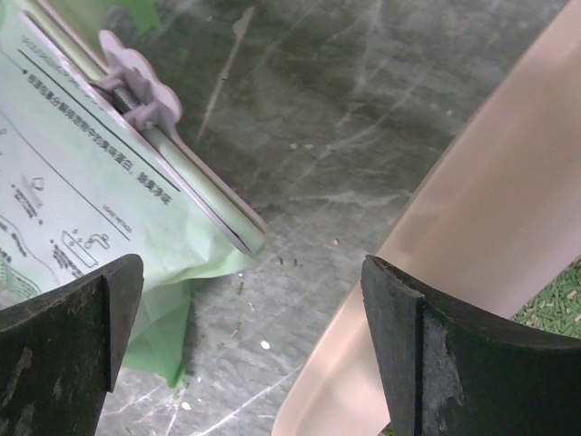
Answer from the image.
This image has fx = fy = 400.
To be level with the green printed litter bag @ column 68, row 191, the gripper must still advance 0.055 m.
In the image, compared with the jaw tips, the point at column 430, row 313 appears lower.
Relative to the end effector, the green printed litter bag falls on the left.
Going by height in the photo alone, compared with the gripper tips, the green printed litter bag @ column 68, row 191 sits higher.
